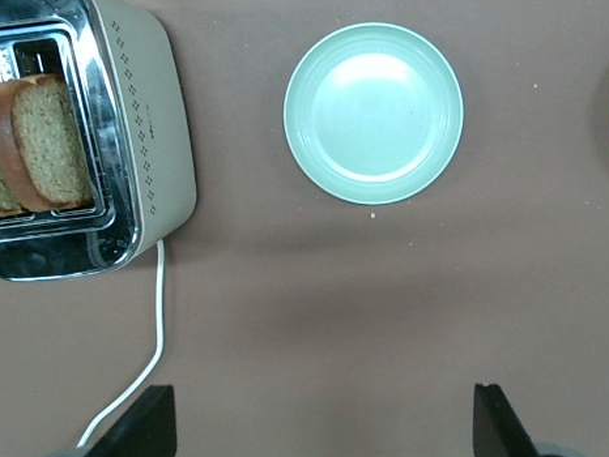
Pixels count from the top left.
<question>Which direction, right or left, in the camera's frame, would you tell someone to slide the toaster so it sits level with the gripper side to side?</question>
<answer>Right.</answer>
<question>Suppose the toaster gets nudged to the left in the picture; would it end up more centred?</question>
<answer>No.</answer>
